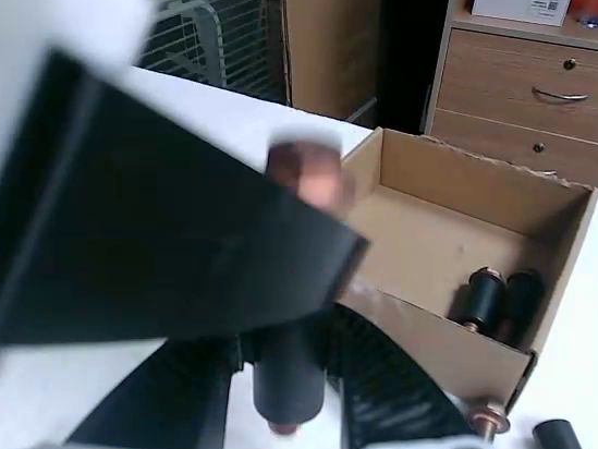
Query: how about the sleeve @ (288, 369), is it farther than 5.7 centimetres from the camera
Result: Yes
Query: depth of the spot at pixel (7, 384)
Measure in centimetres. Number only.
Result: 26.4
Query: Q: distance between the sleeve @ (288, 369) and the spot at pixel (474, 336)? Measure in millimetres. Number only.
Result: 134
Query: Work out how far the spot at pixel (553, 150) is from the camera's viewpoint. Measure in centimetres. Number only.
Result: 111.0
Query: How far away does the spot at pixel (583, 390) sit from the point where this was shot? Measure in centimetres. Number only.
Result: 25.9
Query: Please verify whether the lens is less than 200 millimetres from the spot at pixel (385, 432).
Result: Yes
